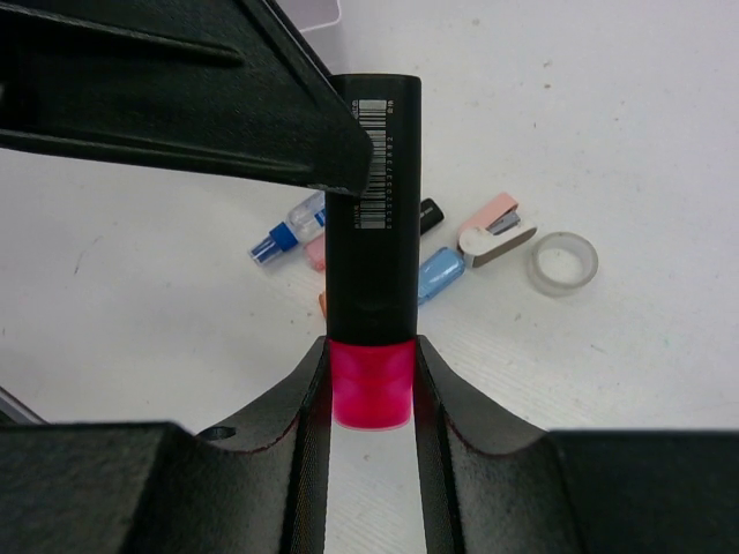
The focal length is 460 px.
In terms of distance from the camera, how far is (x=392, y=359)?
0.13m

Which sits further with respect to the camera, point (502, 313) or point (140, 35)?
point (502, 313)

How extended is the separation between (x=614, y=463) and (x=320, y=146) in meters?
0.08

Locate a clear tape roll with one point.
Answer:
[562,264]

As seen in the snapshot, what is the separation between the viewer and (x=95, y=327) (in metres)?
0.40

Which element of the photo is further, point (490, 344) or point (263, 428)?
point (490, 344)

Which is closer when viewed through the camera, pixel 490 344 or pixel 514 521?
pixel 514 521

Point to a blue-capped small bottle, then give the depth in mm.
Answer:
(283, 231), 383 mm

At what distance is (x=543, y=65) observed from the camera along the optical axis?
441 mm

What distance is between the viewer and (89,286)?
415 millimetres

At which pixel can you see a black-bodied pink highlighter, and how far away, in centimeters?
[371, 260], 12.0 centimeters

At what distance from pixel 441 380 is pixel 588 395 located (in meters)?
0.28

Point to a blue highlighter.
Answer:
(439, 275)

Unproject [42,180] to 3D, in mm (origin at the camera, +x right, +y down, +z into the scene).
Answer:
(-347, -106, 462)

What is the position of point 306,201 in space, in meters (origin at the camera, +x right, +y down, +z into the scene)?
(-0.062, -0.070, 0.388)

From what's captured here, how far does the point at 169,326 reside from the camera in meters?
0.39

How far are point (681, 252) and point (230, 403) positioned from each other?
1.266ft

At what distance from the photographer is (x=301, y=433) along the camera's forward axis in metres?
0.08

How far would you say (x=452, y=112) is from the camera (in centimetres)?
43.4

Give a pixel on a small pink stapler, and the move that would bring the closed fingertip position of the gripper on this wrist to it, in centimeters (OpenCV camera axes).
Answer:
[497,231], offset (9.7, -6.0, 21.6)

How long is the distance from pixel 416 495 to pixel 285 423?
0.28 metres

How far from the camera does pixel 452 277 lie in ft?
1.21
